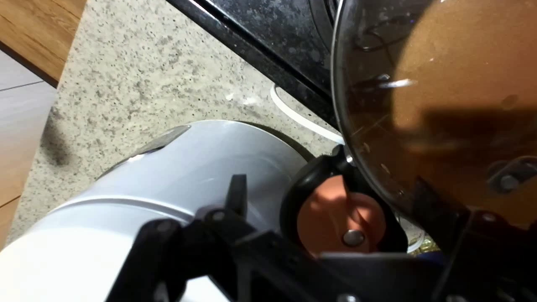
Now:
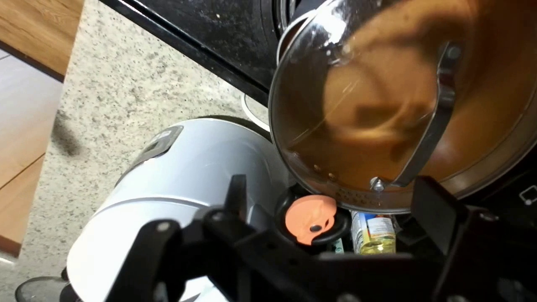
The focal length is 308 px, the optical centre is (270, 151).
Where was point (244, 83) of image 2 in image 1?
[276, 68]
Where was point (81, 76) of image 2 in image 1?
[81, 64]
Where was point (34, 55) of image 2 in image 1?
hidden
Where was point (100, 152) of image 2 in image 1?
[92, 162]
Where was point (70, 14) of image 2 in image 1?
hidden
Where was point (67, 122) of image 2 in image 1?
[59, 123]
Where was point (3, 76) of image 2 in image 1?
[32, 100]
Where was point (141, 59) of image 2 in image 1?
[151, 44]
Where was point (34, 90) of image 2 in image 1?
hidden
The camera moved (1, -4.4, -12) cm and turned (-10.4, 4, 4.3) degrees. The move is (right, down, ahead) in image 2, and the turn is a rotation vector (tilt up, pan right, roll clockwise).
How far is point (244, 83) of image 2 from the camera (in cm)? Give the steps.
Same point in image 1: (276, 68)
Lens distortion: small
Corrected for the turn = (276, 68) rotated by (10.4, -4, -4.3) degrees = (245, 5)
Parallax in y = 5 - 83 = -78 px
Pixels from centre = 5 - 151 = -146 px
Depth = (focal length × move down - pixels from centre × move ahead) / parallax = (308 × (-4.4) - (-146) × (-12)) / (-78) = (-1355.2 - 1752) / (-78) = -3107.2 / (-78) = 39.8 cm
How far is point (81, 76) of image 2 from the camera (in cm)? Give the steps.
Same point in image 1: (81, 64)
Lens distortion: small
Corrected for the turn = (81, 64) rotated by (10.4, -4, -4.3) degrees = (26, 11)
Parallax in y = 11 - 76 = -65 px
Pixels from centre = 11 - 151 = -140 px
Depth = (focal length × move down - pixels from centre × move ahead) / parallax = (308 × (-4.4) - (-140) × (-12)) / (-65) = (-1355.2 - 1680) / (-65) = -3035.2 / (-65) = 46.7 cm
